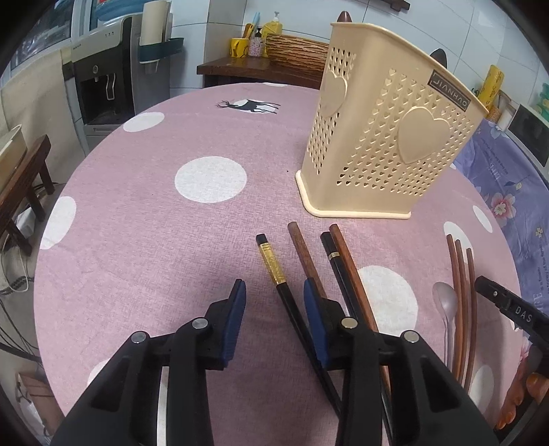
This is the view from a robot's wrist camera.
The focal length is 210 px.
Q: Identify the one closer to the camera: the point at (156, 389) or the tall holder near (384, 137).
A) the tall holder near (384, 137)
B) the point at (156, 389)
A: B)
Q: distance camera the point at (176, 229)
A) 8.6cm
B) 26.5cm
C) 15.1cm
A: C)
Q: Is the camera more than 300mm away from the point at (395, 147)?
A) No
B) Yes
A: A)
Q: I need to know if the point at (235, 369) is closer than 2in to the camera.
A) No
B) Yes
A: A)
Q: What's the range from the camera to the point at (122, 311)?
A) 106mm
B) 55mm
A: A)
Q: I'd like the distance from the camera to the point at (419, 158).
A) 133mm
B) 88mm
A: A)
